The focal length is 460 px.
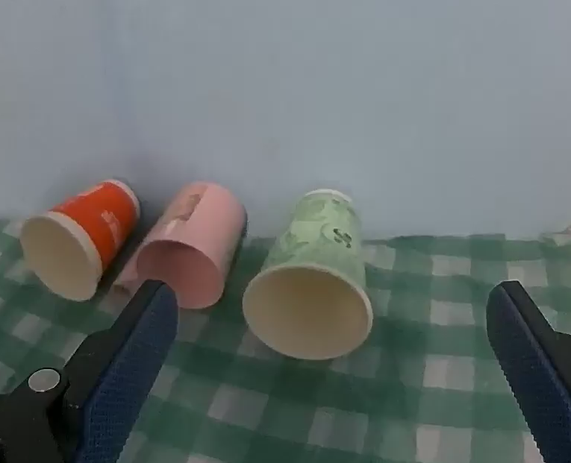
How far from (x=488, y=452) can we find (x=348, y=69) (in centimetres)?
30.0

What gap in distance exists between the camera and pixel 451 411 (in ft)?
0.917

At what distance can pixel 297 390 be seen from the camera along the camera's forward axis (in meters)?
0.313

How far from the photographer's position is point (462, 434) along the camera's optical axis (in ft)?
0.864

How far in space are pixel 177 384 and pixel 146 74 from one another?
261 millimetres

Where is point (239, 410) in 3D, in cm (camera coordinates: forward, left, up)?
(30.4, 3.3, -12.5)

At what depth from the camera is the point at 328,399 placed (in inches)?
11.97

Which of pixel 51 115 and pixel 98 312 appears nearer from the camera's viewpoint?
pixel 98 312

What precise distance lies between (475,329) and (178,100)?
31.6 centimetres

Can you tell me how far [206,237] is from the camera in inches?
14.25

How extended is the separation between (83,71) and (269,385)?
32.3cm

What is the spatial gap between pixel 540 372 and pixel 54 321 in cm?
40.5

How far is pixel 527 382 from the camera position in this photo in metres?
0.087

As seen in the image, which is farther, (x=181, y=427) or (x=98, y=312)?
(x=98, y=312)

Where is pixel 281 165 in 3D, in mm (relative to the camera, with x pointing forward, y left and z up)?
(412, 4, 60)

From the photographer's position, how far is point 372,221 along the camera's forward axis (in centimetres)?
43.0

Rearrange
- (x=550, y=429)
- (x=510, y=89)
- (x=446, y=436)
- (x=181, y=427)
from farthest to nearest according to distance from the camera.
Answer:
(x=510, y=89), (x=181, y=427), (x=446, y=436), (x=550, y=429)

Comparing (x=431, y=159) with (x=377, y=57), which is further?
(x=431, y=159)

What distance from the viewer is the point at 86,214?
39.1 centimetres

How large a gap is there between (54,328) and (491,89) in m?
0.429

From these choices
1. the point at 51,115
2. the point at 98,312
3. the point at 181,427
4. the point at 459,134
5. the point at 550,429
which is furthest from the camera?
the point at 51,115

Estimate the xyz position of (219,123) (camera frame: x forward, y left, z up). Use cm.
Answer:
(39.8, 6.0, 9.5)

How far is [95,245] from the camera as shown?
1.259 feet
